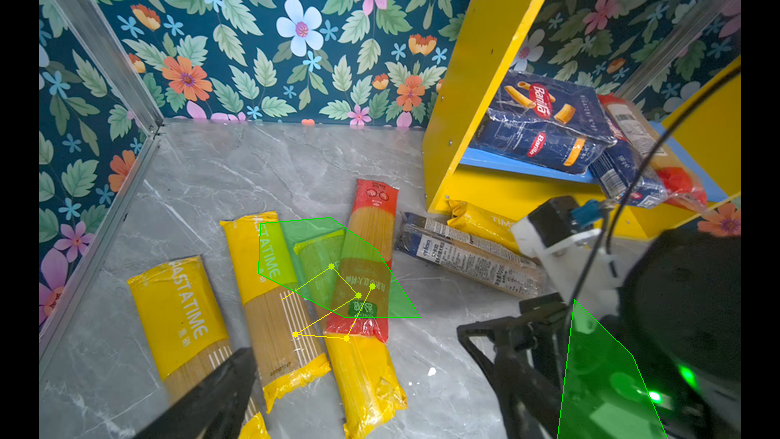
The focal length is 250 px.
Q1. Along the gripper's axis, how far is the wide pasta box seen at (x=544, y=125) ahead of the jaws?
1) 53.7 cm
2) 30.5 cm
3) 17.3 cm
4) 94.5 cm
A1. 2)

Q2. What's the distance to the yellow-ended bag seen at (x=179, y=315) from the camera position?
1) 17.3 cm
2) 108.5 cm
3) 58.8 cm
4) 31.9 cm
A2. 4)

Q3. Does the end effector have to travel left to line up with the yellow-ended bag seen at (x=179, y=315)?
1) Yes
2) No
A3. 1)

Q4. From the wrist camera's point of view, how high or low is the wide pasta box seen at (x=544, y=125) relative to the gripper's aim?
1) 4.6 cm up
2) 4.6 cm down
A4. 1)

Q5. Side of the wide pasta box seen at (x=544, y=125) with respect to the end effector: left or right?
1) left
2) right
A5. 2)

